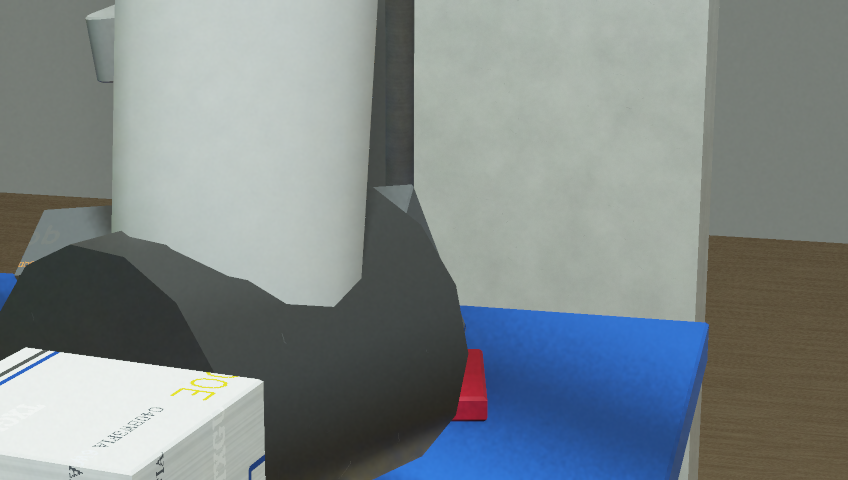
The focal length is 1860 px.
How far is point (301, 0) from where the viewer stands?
1.731 ft

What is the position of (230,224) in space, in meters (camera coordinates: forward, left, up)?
(0.544, 0.057, 0.005)

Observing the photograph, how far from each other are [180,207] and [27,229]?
4.644m

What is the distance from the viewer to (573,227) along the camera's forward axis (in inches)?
79.67

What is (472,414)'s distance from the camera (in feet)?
3.409

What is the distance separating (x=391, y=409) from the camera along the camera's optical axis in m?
0.587

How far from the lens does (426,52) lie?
201.0 cm

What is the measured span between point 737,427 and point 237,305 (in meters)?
3.189

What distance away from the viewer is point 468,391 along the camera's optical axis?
1.046 m

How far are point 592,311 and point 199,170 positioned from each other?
152.7 centimetres

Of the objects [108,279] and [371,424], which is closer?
[108,279]

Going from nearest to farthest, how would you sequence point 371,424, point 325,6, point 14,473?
point 14,473
point 325,6
point 371,424

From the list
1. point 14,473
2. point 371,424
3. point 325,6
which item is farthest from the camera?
point 371,424

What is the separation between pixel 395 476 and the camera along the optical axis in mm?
965

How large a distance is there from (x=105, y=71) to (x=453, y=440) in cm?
36.5

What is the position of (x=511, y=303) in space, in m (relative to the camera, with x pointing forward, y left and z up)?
(2.062, -0.097, -0.071)

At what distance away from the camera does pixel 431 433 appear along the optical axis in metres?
0.618

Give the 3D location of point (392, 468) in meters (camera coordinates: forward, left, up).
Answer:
(0.620, 0.011, -0.076)

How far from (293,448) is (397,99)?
49.8 cm

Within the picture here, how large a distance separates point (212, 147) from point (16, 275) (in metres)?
0.295

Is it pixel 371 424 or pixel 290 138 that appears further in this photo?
pixel 371 424

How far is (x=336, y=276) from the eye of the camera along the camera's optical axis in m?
0.566
